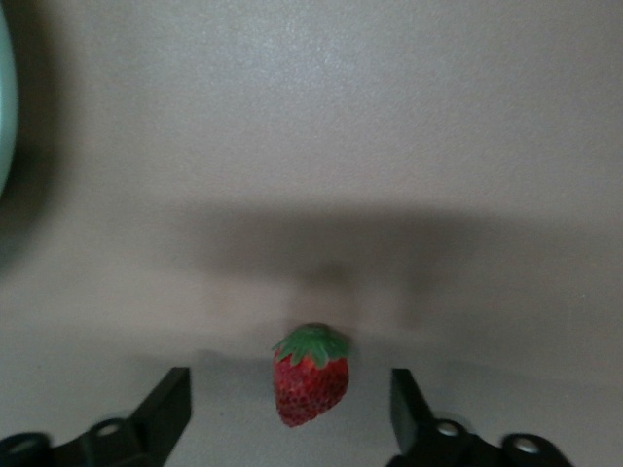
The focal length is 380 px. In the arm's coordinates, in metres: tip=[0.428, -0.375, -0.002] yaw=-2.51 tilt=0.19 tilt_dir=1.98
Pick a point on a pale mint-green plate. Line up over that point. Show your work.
Pale mint-green plate: pixel (5, 164)
Going straight down, the gripper lands at: (290, 380)
Offset right in the image ≈ -0.090 m
Offset up in the image ≈ 0.096 m
Image right, in the arm's axes = (cos(yaw), sin(yaw)) = (cos(-2.51), sin(-2.51)) = (-0.807, -0.590)
Image up, in the arm's axes = (-sin(yaw), cos(yaw)) = (0.590, -0.807)
Move = offset right · image right + offset up · image up = -0.090 · (-0.807, -0.590) + 0.096 · (0.590, -0.807) = (0.129, -0.024) m
Target = tip + move = (0.428, -0.375) + (0.129, -0.024) = (0.557, -0.399) m
Distance to move = √(0.129² + (-0.024)²) = 0.131 m
Lined up already (within 0.02 m)? 0.131 ≥ 0.02, so no
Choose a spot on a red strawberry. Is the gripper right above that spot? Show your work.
Red strawberry: pixel (310, 364)
Going straight down, the gripper lands at: (290, 380)
Offset right in the image ≈ 0.009 m
Offset up in the image ≈ 0.019 m
Image right, in the arm's axes = (cos(yaw), sin(yaw)) = (cos(-2.51), sin(-2.51)) = (-0.807, -0.590)
Image up, in the arm's axes = (-sin(yaw), cos(yaw)) = (0.590, -0.807)
Move = offset right · image right + offset up · image up = 0.009 · (-0.807, -0.590) + 0.019 · (0.590, -0.807) = (0.004, -0.021) m
Target = tip + move = (0.428, -0.375) + (0.004, -0.021) = (0.432, -0.396) m
Distance to move = √(0.004² + (-0.021)²) = 0.021 m
Lined up (within 0.02 m)? 0.021 ≥ 0.02, so no
